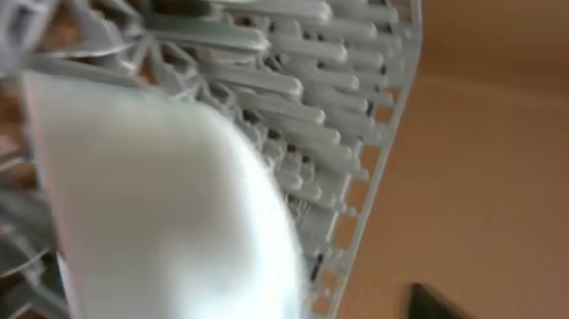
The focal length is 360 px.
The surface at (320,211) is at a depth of 0.491 meters.
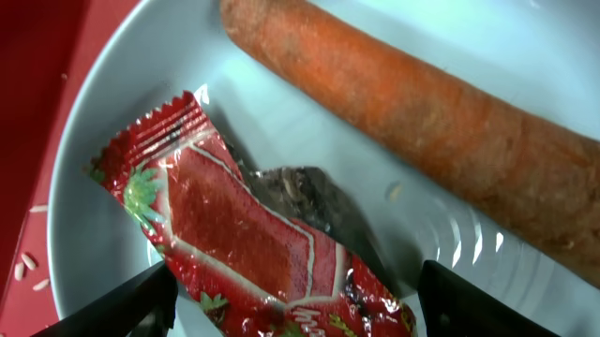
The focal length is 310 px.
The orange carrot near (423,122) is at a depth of 0.066 meters.
